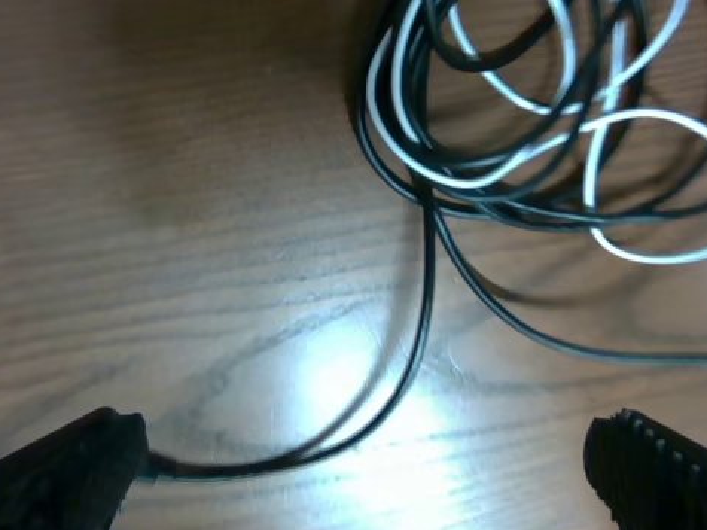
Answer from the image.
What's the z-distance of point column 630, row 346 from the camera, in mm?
237 millimeters
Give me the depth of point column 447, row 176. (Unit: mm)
182 millimeters
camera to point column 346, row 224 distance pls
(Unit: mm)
201 millimeters
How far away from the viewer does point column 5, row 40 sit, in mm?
169 millimeters
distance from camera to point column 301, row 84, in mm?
186 millimeters
